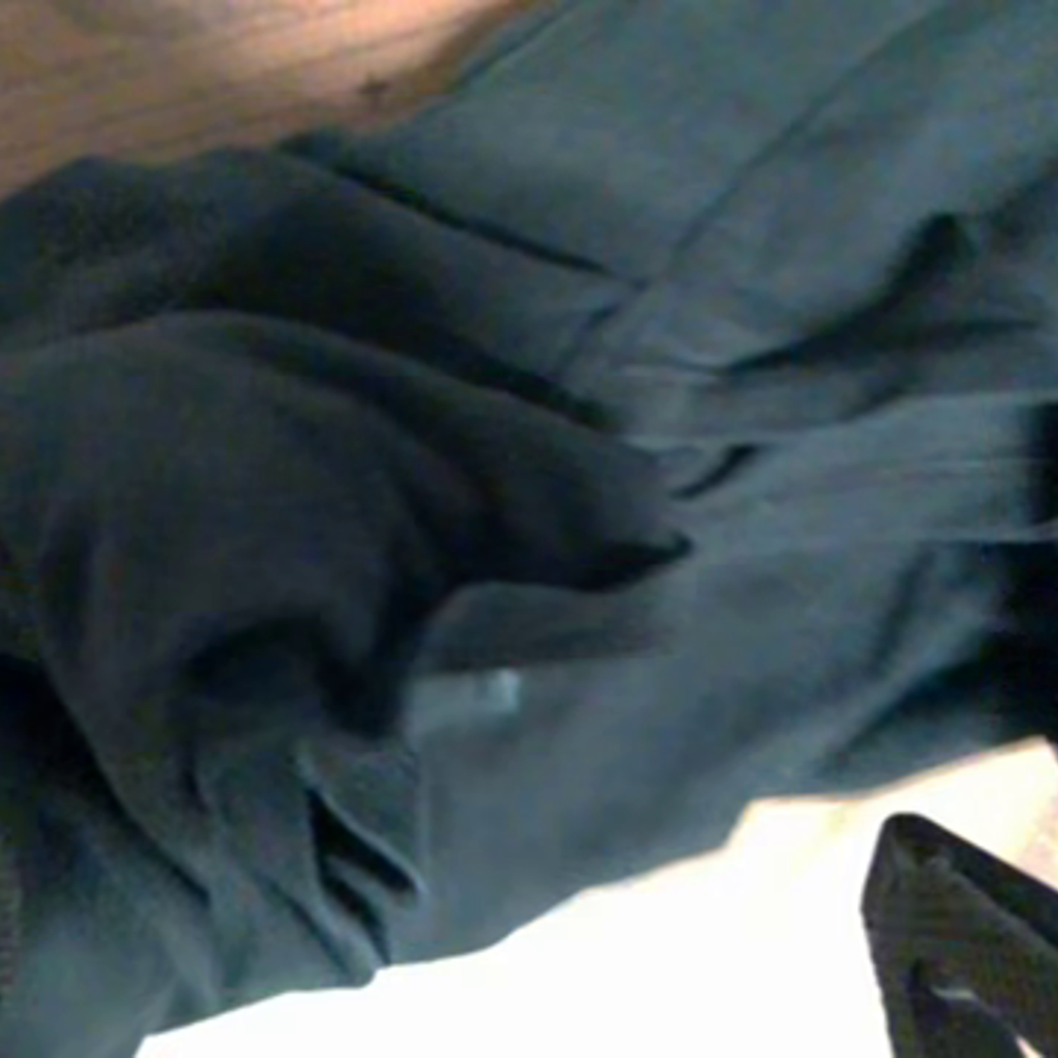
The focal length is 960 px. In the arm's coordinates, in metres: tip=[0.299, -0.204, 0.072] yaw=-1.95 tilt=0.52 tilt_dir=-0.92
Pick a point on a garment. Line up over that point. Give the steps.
Garment: at (451, 495)
Going straight down, the gripper lands at: (338, 771)
Offset right in the image ≈ 0.016 m
Offset up in the image ≈ 0.039 m
Image right, in the arm's axes = (cos(yaw), sin(yaw)) = (cos(-1.95), sin(-1.95)) = (-0.370, -0.929)
Image up, in the arm's axes = (-sin(yaw), cos(yaw)) = (0.929, -0.370)
Move = offset right × image right + offset up × image up = 0.016 × (-0.370, -0.929) + 0.039 × (0.929, -0.370) = (0.030, -0.029) m
Goal = tip + move = (0.299, -0.204) + (0.030, -0.029) = (0.329, -0.233) m
Length of the move = √(0.030² + (-0.029)²) = 0.042 m
Lined up before moving (within 0.02 m)? 0.042 ≥ 0.02, so no
